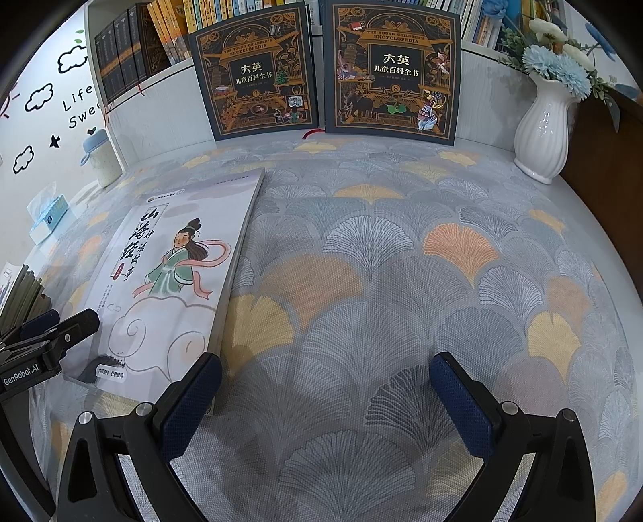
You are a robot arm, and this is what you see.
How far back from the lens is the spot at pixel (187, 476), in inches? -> 3.1 inches.
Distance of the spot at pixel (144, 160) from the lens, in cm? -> 41.7 centimetres.
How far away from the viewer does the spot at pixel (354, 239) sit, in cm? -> 16.4 centimetres.
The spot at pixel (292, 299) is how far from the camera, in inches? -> 5.4 inches.
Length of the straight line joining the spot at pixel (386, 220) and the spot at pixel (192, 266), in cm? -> 14.4 centimetres.
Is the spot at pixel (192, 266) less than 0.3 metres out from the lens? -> Yes.
